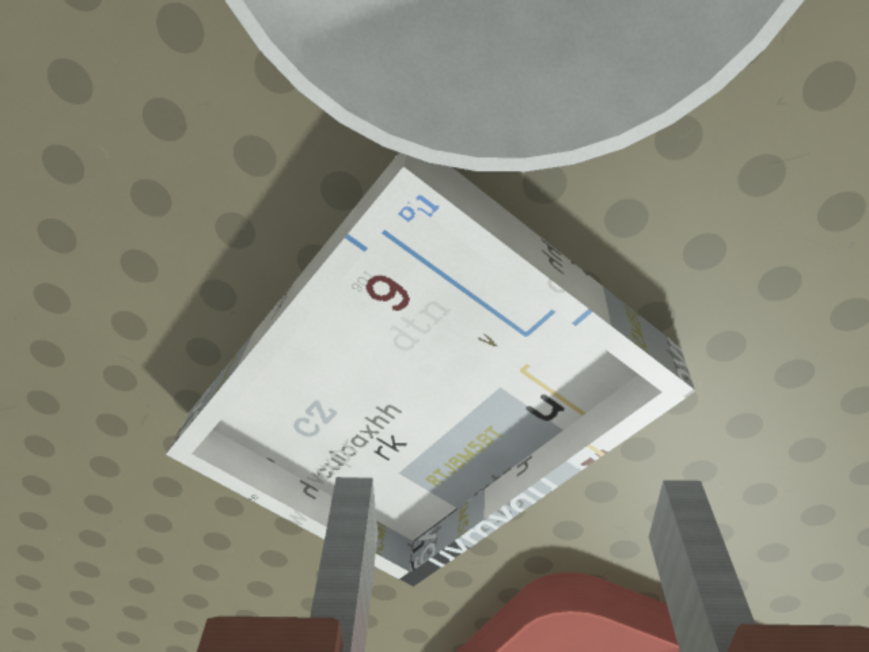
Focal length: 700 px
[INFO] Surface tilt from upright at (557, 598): 0 degrees
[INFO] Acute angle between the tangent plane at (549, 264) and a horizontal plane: 90 degrees
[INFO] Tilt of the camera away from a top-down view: 36 degrees
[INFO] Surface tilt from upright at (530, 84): 44 degrees
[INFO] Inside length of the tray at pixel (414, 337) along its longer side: 11.7 cm
